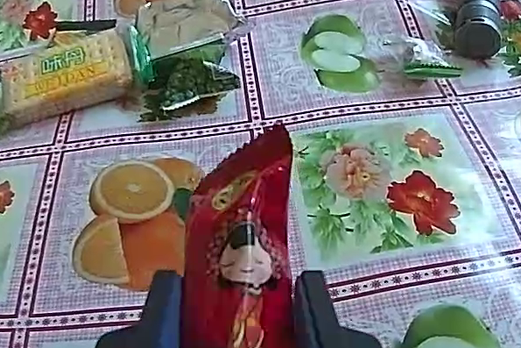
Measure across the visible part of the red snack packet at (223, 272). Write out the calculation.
Actual size ≈ 2.3 cm
Endpoints: (184, 274), (290, 271)
Size in the image = sqrt((290 - 184)^2 + (274 - 271)^2) = 106 px
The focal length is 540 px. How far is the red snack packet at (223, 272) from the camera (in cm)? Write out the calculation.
Distance from the camera = focal length * actual size / size in the image = 540 * 2.3 / 106 = 11.7 cm
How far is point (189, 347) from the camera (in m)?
0.107
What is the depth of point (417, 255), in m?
0.233
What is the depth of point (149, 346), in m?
0.090
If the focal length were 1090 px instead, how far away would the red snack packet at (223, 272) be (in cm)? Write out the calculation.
Distance from the camera = focal length * actual size / size in the image = 1090 * 2.3 / 106 = 23.7 cm
